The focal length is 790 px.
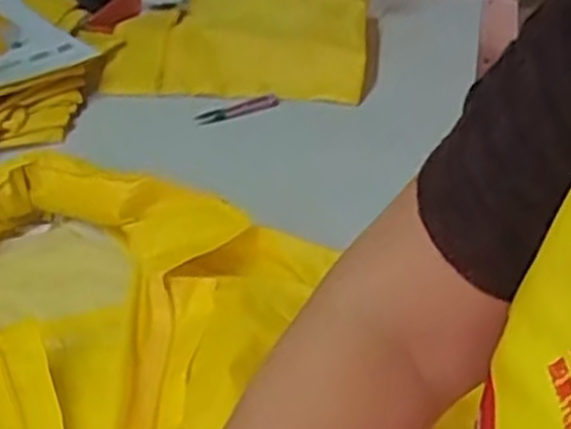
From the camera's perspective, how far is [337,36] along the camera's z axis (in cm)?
106.9

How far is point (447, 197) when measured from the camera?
0.305 m

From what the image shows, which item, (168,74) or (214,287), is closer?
(214,287)

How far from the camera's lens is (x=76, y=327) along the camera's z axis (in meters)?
0.636

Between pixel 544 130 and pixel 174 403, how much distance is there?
36.0cm

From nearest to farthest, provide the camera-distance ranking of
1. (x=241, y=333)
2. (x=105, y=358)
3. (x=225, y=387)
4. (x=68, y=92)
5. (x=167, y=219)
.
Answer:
(x=225, y=387) → (x=241, y=333) → (x=105, y=358) → (x=167, y=219) → (x=68, y=92)

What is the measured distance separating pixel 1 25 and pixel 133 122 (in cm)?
31.9

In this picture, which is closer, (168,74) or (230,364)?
(230,364)

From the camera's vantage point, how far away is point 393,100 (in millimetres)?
1120

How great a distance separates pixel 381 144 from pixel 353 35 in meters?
0.158

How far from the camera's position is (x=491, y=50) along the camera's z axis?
1.146 meters

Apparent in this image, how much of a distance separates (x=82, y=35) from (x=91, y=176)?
418 mm

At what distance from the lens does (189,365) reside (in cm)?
56.3

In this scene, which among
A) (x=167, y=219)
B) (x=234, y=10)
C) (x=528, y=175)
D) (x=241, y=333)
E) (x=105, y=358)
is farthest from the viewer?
(x=234, y=10)

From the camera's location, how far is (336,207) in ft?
3.693

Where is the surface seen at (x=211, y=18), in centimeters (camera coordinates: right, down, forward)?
(-10.3, -26.9, 110.0)

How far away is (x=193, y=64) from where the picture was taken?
3.309 feet

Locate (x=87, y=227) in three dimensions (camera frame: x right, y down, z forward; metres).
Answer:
(-0.185, 0.012, 0.729)

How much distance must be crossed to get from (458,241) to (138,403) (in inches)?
13.61

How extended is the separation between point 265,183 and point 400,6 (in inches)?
15.70

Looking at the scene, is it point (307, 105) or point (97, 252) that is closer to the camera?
point (97, 252)

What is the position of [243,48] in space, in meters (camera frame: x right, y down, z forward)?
(-0.056, -0.216, 1.038)

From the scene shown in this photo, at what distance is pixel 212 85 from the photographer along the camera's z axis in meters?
1.008
